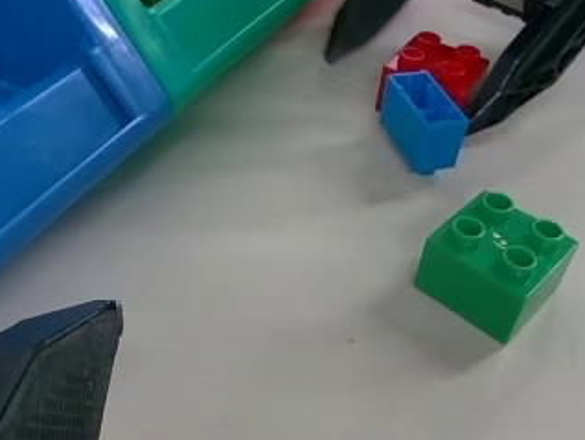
Edge to edge, the blue block @ column 424, row 124 spans 2.5 centimetres.
The blue block @ column 424, row 124 sits 23.4 centimetres from the camera.
The Euclidean distance from the blue block @ column 424, row 124 to the studded green block @ column 493, row 262 measures 6.1 centimetres.
